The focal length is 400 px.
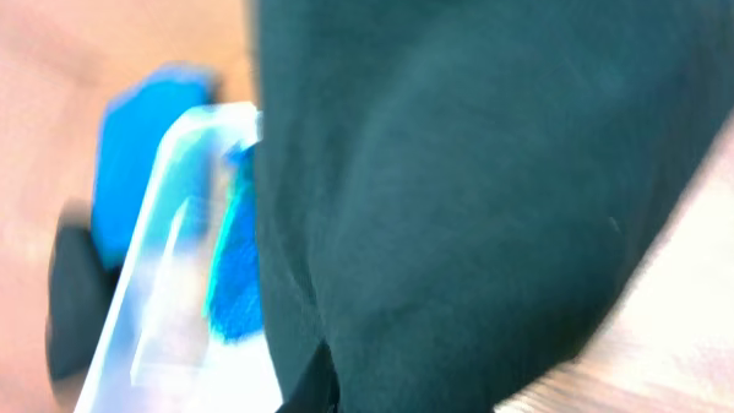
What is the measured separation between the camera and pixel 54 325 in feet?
1.988

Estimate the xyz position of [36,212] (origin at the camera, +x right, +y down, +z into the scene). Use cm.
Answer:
(-65.0, 1.2, 78.6)

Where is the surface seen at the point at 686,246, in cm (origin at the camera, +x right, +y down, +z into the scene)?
(26.8, 3.4, 32.5)

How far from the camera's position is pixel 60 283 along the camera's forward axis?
624 millimetres

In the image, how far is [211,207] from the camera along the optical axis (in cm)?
50.7

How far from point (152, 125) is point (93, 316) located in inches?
11.62

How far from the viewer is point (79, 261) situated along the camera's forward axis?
60.1 centimetres

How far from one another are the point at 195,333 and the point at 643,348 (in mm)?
464

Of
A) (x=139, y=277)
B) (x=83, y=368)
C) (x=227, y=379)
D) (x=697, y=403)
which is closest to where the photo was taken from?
(x=697, y=403)

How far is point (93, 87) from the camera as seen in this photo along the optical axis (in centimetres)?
85.1

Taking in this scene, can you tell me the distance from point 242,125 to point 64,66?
0.678m

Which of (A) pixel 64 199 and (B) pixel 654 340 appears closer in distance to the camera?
(B) pixel 654 340

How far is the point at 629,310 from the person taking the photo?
33.0 centimetres

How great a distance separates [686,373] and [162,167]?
0.535 m

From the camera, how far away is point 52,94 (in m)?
0.843

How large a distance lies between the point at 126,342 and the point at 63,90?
2.334 feet

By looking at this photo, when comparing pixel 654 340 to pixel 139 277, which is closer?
pixel 654 340

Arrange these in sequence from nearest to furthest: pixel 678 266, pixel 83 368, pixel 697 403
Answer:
pixel 697 403
pixel 678 266
pixel 83 368

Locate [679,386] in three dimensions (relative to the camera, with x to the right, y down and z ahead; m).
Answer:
(0.241, 0.139, 0.301)

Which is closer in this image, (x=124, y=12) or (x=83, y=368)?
(x=83, y=368)

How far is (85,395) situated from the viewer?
0.398 m

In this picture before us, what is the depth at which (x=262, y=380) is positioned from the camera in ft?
1.482

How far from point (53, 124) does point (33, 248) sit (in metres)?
0.268
